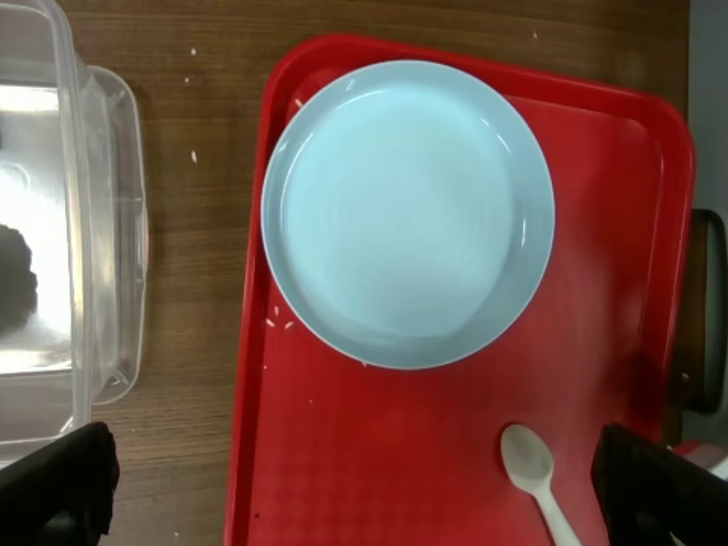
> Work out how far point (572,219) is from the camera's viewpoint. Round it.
35 centimeters or so.
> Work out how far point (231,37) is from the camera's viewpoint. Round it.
29 centimeters or so.
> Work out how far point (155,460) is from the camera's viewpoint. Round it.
30 centimeters or so.
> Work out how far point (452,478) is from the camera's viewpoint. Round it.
34 centimeters or so.
